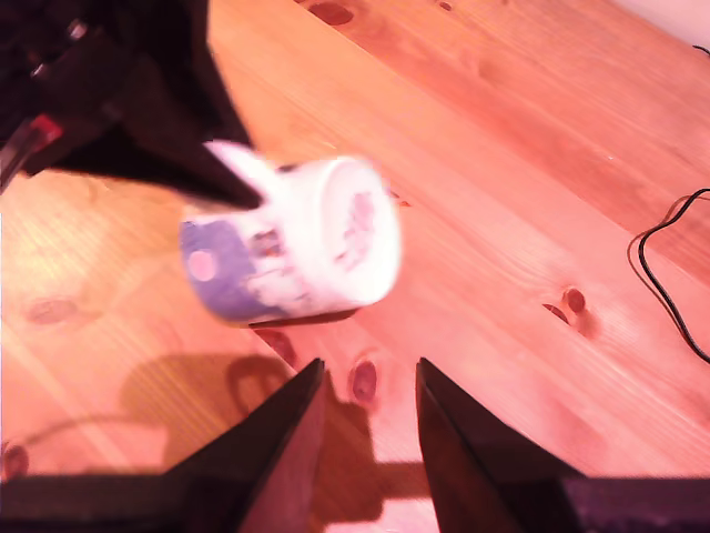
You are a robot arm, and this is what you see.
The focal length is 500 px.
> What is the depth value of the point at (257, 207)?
8.2 inches.
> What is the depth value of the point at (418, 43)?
17.0 inches.
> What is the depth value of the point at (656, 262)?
13.9 inches.
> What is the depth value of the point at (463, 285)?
13.0 inches.
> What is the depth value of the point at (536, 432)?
11.5 inches.
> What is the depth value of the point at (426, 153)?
14.9 inches.
